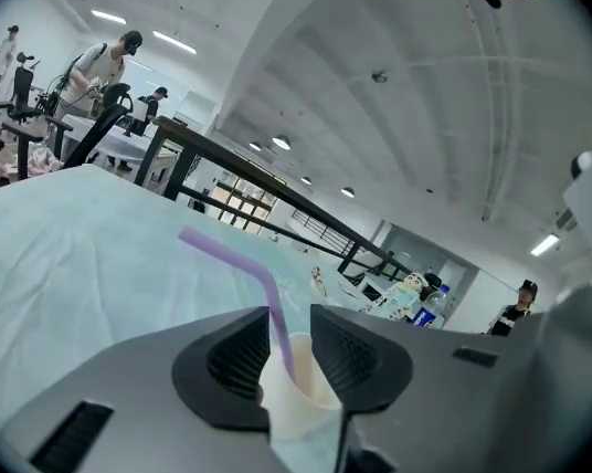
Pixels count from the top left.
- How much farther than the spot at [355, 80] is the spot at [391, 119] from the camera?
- The spot at [391, 119] is farther by 0.52 meters.
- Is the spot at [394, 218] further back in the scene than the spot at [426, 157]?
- Yes
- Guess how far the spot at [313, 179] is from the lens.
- The depth is 7.75 meters.
